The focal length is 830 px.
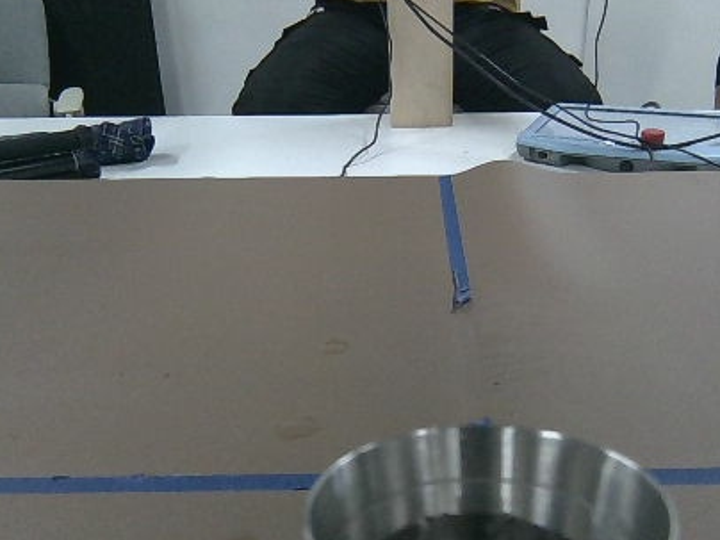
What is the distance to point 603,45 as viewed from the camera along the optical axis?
8.137 feet

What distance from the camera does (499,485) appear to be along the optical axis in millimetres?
200

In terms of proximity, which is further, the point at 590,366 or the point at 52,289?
the point at 52,289

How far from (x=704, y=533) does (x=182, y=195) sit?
48.0cm

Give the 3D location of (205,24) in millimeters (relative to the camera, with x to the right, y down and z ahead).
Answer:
(-442, -708, 2490)

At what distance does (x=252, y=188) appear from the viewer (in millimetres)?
664

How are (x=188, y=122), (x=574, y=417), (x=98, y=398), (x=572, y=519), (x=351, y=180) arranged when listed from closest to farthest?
(x=572, y=519) < (x=574, y=417) < (x=98, y=398) < (x=351, y=180) < (x=188, y=122)

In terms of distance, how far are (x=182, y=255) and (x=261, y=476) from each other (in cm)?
24.6

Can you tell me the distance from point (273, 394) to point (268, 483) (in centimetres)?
6.6

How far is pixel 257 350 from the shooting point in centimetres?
41.7

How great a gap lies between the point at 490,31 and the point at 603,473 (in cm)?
143.4

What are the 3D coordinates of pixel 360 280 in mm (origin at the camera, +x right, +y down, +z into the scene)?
(1, 6, 492)

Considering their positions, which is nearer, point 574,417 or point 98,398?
point 574,417

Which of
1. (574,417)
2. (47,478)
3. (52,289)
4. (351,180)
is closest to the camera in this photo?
(47,478)

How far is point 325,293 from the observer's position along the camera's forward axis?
478 millimetres

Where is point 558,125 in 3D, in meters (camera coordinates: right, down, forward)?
(0.269, -0.195, 1.126)

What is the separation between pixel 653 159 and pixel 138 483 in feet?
2.699

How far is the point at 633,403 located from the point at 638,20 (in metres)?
2.349

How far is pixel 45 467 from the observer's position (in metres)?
0.333

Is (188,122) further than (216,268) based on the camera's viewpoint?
Yes

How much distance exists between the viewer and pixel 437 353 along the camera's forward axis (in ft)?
1.331

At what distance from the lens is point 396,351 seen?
0.409 meters

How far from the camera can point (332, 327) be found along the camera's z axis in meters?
0.437
